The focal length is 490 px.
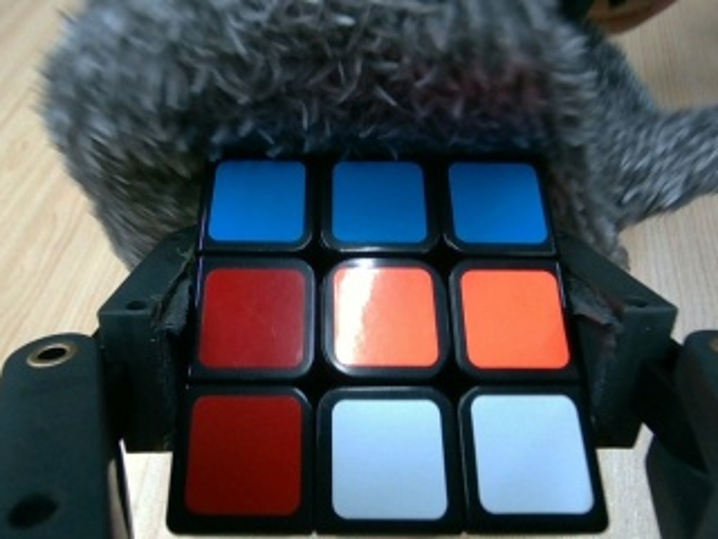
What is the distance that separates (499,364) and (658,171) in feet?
0.212

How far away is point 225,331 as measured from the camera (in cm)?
7.6

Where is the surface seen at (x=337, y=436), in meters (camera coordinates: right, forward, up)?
(-0.003, 0.070, -0.024)

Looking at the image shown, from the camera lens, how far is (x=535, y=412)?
73 mm

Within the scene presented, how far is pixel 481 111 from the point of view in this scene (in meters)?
0.094

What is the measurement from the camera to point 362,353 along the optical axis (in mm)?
76

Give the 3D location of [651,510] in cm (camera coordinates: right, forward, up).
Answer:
(8.9, 15.2, -7.3)

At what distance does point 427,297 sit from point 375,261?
0.010 m

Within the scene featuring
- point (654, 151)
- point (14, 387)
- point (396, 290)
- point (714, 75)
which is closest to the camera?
point (14, 387)

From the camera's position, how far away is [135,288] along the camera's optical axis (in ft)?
0.241

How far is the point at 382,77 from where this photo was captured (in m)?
0.087

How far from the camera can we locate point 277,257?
81mm

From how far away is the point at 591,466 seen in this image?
7.1cm

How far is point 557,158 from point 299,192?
1.96 inches

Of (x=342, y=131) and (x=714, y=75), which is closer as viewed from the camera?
(x=342, y=131)

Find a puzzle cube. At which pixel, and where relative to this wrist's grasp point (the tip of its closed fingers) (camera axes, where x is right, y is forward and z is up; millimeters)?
(384, 337), offset (0, -35, -9)

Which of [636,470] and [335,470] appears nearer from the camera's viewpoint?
[335,470]

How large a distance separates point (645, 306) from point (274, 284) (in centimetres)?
5.4
